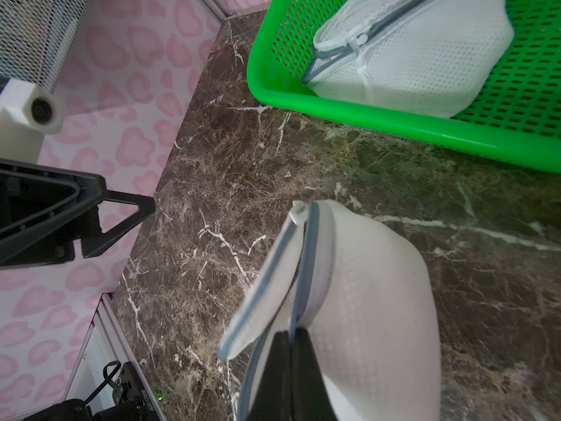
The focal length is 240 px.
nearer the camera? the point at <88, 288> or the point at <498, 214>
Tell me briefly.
Closer: the point at <498, 214>

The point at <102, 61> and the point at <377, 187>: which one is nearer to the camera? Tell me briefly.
That would be the point at <377, 187>.

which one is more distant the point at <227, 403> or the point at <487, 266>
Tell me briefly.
The point at <227, 403> is farther.

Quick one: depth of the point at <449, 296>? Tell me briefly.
I'd say 20.9 centimetres.

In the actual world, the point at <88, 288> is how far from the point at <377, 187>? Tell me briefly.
roughly 69.2 centimetres

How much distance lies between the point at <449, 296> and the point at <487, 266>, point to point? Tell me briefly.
About 3.9 centimetres apart.

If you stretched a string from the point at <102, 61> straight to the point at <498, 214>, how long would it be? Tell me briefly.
Around 68.1 centimetres, point to point.

